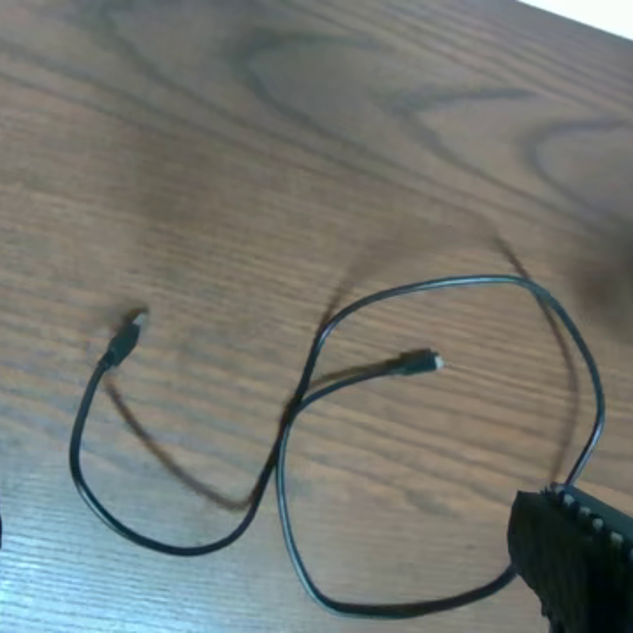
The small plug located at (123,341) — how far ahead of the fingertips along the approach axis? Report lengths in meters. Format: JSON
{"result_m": 0.206}
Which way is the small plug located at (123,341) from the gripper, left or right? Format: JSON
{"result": "left"}
